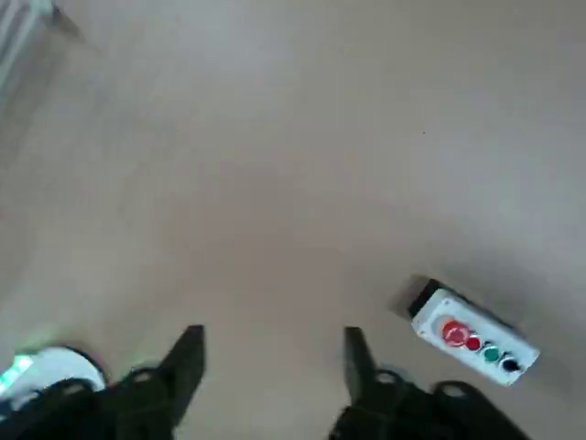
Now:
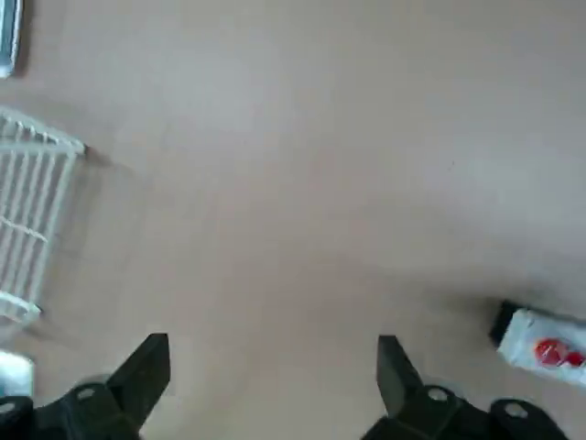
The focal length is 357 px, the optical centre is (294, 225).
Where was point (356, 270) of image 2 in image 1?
[302, 215]
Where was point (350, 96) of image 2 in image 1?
[341, 36]
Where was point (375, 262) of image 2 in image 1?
[322, 211]
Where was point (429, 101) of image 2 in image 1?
[417, 64]
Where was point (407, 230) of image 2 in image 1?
[361, 188]
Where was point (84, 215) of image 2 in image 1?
[39, 84]
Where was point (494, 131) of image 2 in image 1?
[470, 113]
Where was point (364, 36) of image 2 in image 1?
out of view
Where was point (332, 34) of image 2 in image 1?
out of view
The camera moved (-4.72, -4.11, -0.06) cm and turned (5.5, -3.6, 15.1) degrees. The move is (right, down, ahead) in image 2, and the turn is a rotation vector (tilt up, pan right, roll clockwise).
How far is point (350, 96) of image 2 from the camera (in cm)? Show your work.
In image 1: (341, 36)
Lens distortion: small
Corrected for the turn = (341, 36) rotated by (-5.5, 3.6, -15.1) degrees = (316, 68)
Parallax in x = 316 - 350 = -34 px
Pixels from centre = 316 - 294 = 22 px
Depth = (focal length * move right - pixels from centre * move ahead) / parallax = (357 * (-4.72) - 22 * (-0.06)) / (-34) = (-1685.04 - (-1.32)) / (-34) = -1683.72 / (-34) = 49.5 cm
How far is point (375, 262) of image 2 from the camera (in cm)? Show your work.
In image 1: (322, 211)
Lens distortion: small
Corrected for the turn = (322, 211) rotated by (-5.5, 3.6, -15.1) degrees = (344, 235)
Parallax in x = 344 - 375 = -31 px
Pixels from centre = 344 - 294 = 50 px
Depth = (focal length * move right - pixels from centre * move ahead) / parallax = (357 * (-4.72) - 50 * (-0.06)) / (-31) = (-1685.04 - (-3)) / (-31) = -1682.04 / (-31) = 54.3 cm
